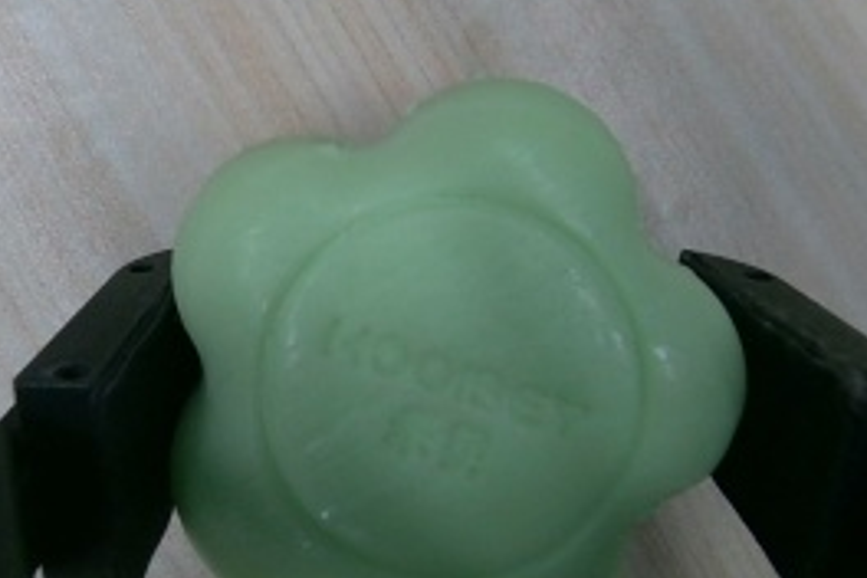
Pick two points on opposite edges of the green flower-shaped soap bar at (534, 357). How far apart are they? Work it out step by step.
Physical size ≈ 5.3 cm
Endpoints: (205, 357), (740, 357)
Apparent size = 740 - 205 = 535 px
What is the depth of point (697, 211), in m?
0.106
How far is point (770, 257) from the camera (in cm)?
10.7
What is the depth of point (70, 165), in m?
0.104
